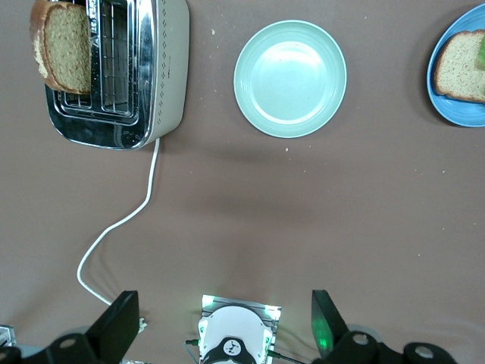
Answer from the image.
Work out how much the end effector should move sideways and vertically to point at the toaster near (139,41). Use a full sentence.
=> To line the gripper up with the toaster near (139,41), it should move 0.124 m left and 0.225 m up.
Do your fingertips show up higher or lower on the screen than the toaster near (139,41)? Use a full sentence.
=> The fingertips are lower in the picture.
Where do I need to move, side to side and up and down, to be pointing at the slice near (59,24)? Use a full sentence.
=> The lateral and vertical move bringing the gripper in line with the slice near (59,24) is 0.210 m left and 0.235 m up.
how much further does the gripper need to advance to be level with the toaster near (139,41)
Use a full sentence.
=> In the pointing direction, the distance still to close between the jaws and the toaster near (139,41) is 0.223 m.
